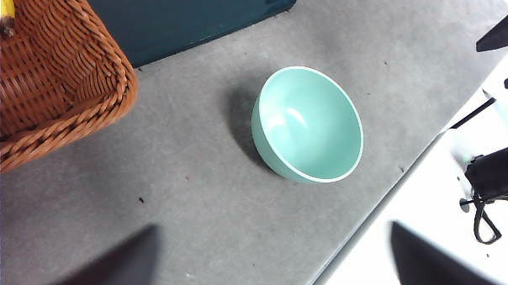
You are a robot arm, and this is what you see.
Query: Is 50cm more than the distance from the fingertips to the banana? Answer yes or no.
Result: Yes.
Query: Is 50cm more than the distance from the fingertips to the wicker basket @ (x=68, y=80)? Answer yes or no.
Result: Yes.
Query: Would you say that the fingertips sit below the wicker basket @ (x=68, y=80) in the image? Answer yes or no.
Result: Yes.
